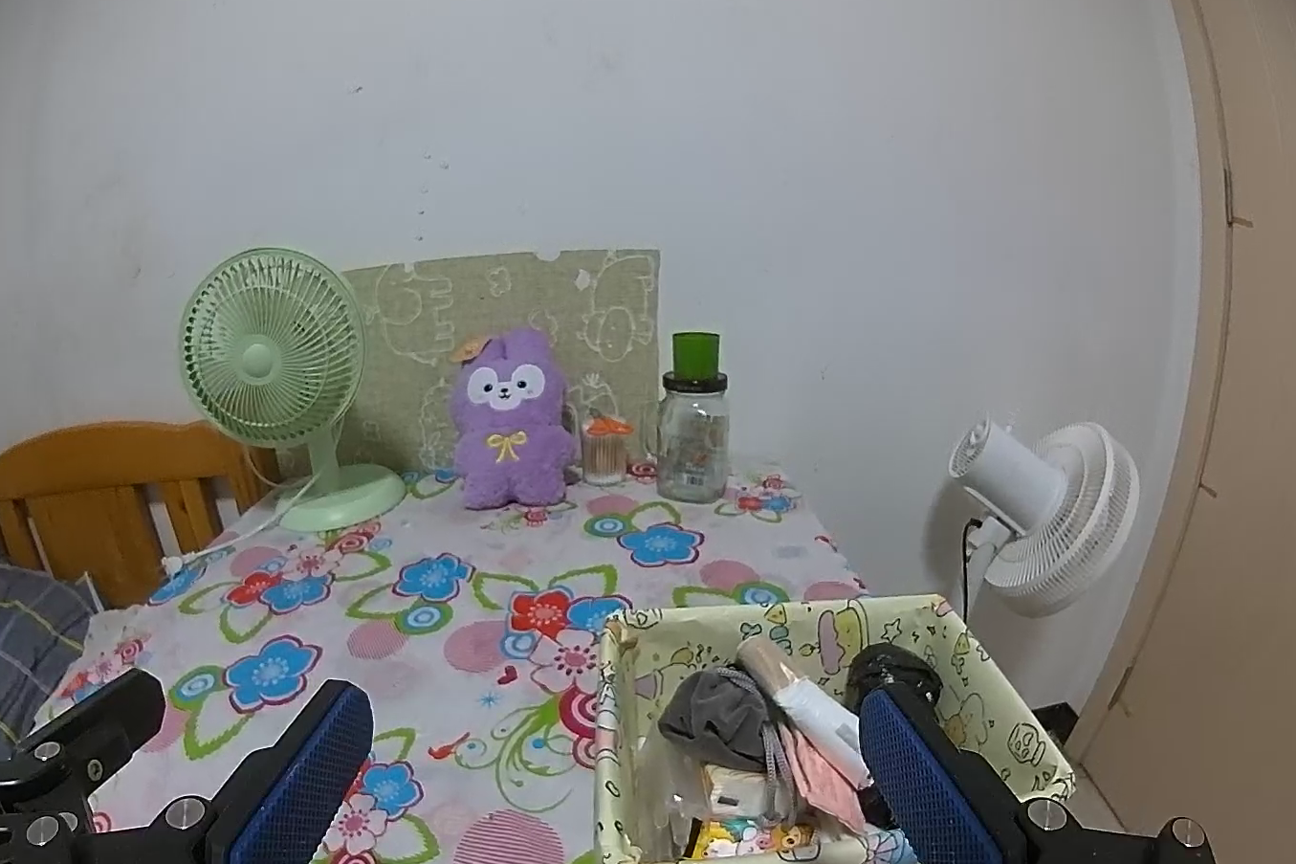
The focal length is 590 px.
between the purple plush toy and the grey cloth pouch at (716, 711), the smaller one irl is the grey cloth pouch.
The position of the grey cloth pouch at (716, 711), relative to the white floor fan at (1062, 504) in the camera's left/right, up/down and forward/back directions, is 21.3 inches left, 4.2 inches down and 14.1 inches back.
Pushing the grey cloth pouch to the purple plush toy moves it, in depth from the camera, farther
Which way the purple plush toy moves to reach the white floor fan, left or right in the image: right.
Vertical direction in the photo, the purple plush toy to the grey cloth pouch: down.
